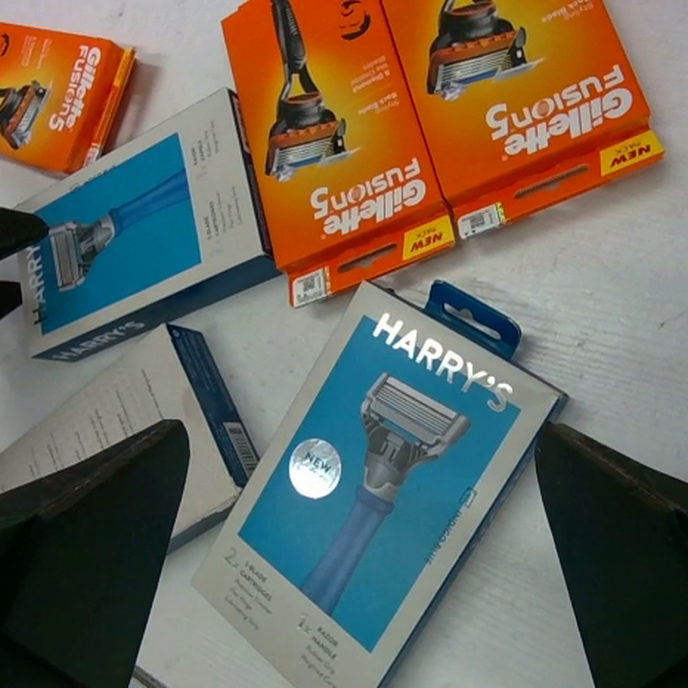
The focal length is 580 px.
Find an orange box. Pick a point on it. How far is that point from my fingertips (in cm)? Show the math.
Where the fingertips would meet: pixel (350, 425), depth ≈ 14.9 cm
Orange box: pixel (31, 95), depth ≈ 42.8 cm
Forward = object depth - fingertip depth = 42.8 - 14.9 = 27.9 cm
Right of the fingertips ≈ -24.2 cm
Down from the fingertips ≈ -21.0 cm
Distance = √(forward² + right² + down²) = √(27.9² + (-24.2)² + (-21.0)²) = 42.5 cm
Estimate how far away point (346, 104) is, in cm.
31.9
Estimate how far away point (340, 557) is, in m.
0.277
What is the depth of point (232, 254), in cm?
32.7
